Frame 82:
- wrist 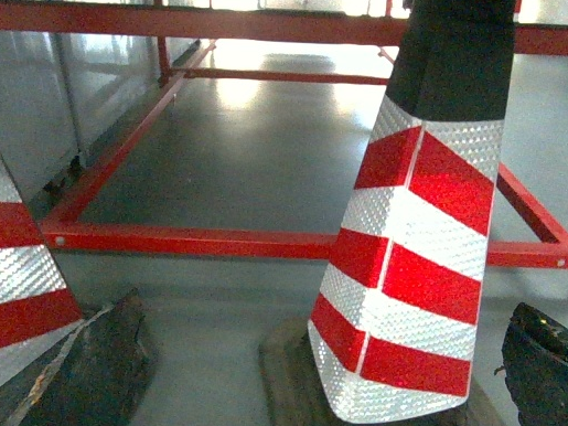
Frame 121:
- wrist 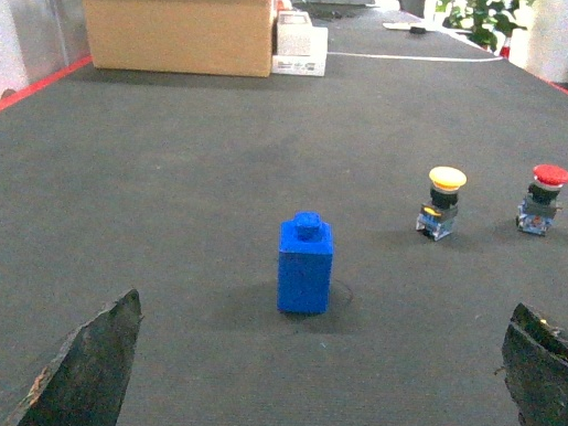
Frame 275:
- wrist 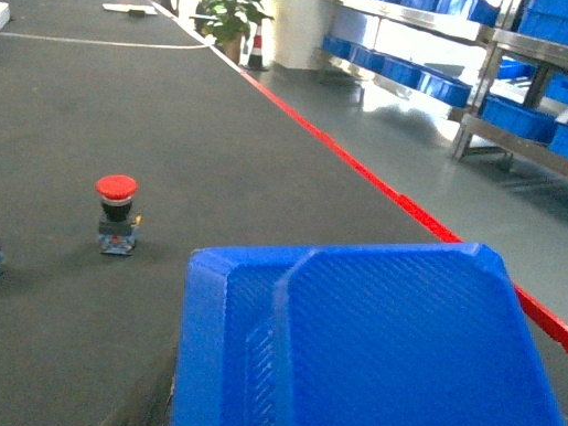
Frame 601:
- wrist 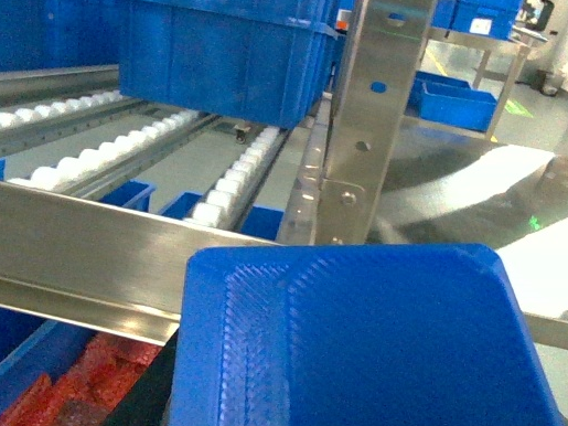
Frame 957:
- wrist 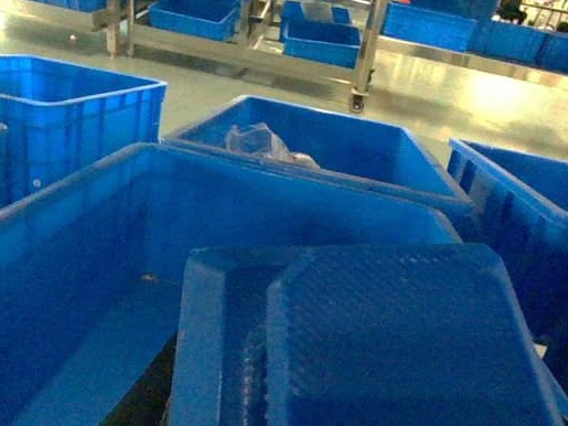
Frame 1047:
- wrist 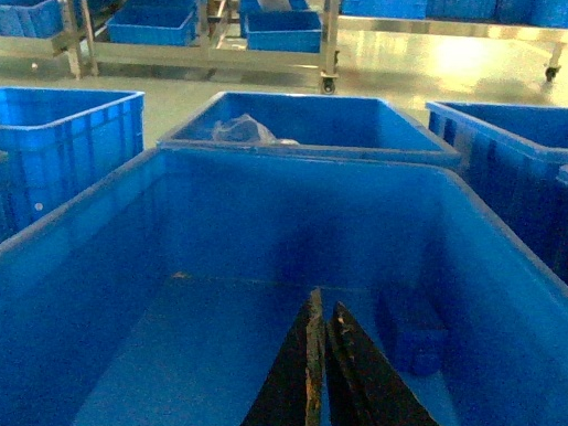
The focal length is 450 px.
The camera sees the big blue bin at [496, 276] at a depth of 0.304 m.
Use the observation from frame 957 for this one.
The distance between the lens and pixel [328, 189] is 0.462 m.
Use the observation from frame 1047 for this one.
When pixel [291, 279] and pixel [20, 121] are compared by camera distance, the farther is pixel [20, 121].
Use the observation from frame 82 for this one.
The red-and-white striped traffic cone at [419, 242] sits 0.502 m from the camera.
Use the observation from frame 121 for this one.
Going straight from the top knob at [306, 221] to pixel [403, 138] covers 0.507 m.
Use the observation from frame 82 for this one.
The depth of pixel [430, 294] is 0.536 m.
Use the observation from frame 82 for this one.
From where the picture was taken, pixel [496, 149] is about 0.475 m away.
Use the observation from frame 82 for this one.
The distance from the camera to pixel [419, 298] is 0.535 m.
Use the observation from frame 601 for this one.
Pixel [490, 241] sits 0.623 m from the camera.
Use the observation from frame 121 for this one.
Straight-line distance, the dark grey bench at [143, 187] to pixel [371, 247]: 0.327 m.
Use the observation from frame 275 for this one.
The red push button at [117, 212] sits 0.445 m from the camera.
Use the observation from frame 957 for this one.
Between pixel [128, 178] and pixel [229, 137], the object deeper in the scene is pixel [229, 137].
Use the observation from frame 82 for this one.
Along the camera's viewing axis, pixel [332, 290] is 0.647 m out.
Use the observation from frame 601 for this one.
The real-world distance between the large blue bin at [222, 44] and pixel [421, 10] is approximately 0.457 m.
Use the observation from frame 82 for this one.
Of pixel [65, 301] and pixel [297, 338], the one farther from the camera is pixel [297, 338].
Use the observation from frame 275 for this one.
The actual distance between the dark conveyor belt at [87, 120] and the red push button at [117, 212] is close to 0.426 m.
